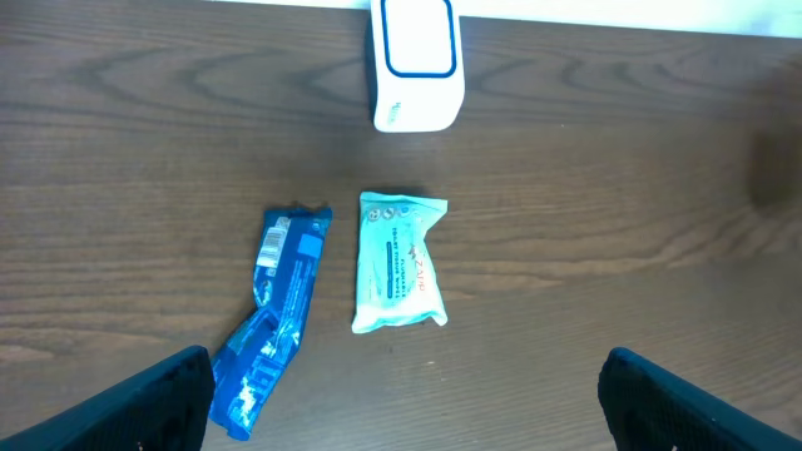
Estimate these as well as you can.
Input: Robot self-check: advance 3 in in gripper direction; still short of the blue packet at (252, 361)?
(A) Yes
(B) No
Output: A
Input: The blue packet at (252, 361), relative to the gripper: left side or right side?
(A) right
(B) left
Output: B
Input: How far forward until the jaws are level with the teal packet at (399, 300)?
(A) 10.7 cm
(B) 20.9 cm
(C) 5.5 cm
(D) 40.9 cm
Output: B
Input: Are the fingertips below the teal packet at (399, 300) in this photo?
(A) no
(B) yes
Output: B
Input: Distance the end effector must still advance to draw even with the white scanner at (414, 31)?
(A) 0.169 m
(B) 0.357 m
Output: B
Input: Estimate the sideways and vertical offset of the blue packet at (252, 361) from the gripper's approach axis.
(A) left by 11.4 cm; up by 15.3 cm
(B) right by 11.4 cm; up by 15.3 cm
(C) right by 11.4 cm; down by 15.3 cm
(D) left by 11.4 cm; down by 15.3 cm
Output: D
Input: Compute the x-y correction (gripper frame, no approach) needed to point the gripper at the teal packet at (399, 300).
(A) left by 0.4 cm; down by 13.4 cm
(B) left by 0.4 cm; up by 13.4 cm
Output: A
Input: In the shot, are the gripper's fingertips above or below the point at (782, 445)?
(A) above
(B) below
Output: A
